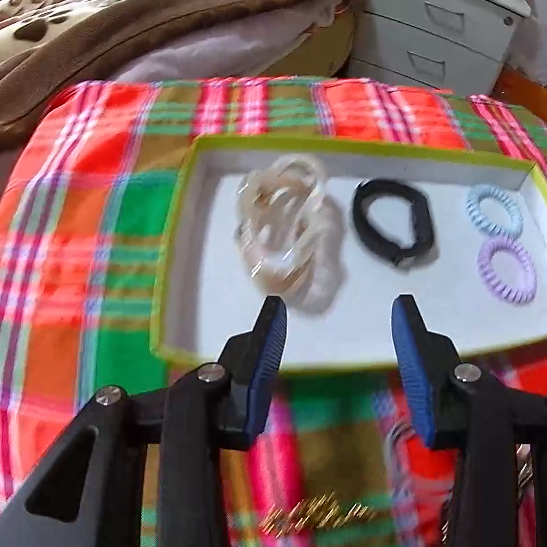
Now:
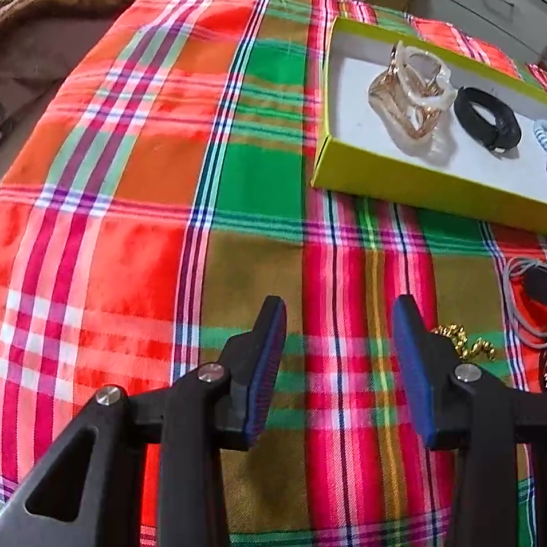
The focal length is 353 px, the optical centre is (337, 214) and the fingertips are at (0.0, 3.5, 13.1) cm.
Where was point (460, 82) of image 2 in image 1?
[360, 174]
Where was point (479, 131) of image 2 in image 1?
[378, 244]
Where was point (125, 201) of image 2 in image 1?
[30, 397]
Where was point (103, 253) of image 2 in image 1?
[24, 445]
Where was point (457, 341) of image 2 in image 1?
[328, 511]
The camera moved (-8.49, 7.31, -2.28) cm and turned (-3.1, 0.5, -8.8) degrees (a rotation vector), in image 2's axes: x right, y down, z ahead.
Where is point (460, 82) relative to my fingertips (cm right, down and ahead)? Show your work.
Match in image 1: (360, 174)
Lens distortion: too large to triangulate
Estimated depth ≈ 28.3 cm
Right of the camera ≈ 10.8 cm
Down from the camera ≈ -11.7 cm
From the fingertips = (right, down, depth) - fingertips = (10.8, -11.7, 28.3) - (0.0, 3.5, 13.1) = (10.8, -15.2, 15.2) cm
Between the fingers? no
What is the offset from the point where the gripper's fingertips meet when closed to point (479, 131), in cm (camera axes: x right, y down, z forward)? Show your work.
Match in image 1: (378, 244)
Lens distortion: too large to triangulate
Estimated depth ≈ 24.0 cm
Right of the camera ≈ 10.4 cm
Down from the camera ≈ -6.1 cm
From the fingertips = (right, down, depth) - fingertips = (10.4, -6.1, 24.0) - (0.0, 3.5, 13.1) = (10.4, -9.6, 10.9) cm
Between the fingers? no
